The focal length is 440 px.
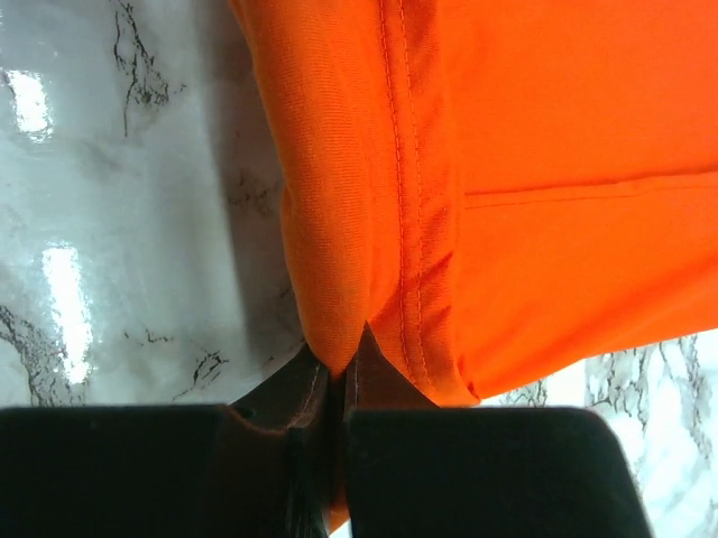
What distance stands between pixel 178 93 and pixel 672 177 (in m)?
0.199

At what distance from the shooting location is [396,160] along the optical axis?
0.145 meters

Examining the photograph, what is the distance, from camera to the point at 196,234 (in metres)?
0.141

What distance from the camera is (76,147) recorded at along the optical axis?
12.5cm

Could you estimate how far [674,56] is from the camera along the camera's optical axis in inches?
7.15

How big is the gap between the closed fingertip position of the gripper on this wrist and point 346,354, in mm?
37

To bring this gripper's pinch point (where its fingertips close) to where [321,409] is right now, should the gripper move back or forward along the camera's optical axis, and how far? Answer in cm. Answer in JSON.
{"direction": "back", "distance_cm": 6.3}

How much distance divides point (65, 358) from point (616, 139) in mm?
218

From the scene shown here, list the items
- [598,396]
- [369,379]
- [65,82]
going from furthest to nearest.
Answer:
[598,396] → [65,82] → [369,379]

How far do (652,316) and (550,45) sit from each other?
0.128 m

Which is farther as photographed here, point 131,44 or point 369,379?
point 131,44

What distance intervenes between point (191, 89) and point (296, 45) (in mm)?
41

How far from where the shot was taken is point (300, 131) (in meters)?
0.111

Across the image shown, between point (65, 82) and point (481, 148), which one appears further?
point (481, 148)

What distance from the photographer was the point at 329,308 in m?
0.111

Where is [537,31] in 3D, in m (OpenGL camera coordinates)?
(0.065, 0.088, -0.161)

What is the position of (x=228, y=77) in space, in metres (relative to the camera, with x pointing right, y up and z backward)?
(-0.041, 0.060, -0.135)

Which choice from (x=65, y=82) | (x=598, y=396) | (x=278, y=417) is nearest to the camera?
(x=278, y=417)

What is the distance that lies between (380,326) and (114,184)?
94 mm

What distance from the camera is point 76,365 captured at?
0.136 meters

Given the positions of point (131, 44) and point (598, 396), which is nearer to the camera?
point (131, 44)

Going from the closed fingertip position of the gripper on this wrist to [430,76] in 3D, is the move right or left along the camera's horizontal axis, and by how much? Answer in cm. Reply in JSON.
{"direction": "right", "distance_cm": 2.9}

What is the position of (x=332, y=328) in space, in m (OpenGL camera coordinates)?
(-0.007, -0.015, -0.111)

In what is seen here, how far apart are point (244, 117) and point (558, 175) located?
121 mm

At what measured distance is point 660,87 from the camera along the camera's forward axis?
0.597ft

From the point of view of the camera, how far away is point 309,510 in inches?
2.86

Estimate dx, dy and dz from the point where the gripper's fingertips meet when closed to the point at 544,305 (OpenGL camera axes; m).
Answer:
(0.082, 0.005, -0.035)
